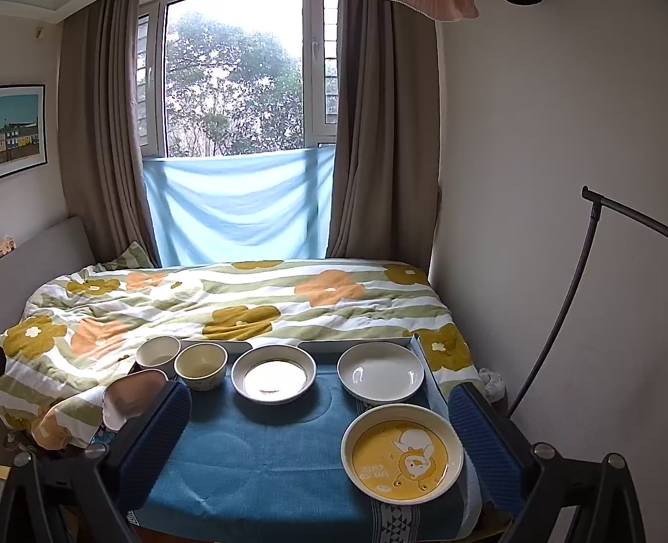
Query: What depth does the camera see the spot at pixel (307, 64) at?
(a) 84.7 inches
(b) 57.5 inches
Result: b
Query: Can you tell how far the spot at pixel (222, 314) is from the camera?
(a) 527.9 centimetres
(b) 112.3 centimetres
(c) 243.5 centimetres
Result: b
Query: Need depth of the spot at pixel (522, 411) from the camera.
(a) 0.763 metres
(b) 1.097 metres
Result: a
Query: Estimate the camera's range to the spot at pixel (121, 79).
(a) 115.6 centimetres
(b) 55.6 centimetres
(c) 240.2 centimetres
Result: a
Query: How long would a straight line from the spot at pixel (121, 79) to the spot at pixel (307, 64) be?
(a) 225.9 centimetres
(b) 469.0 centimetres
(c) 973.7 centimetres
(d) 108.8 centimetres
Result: d
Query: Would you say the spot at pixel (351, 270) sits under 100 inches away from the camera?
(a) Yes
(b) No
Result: a
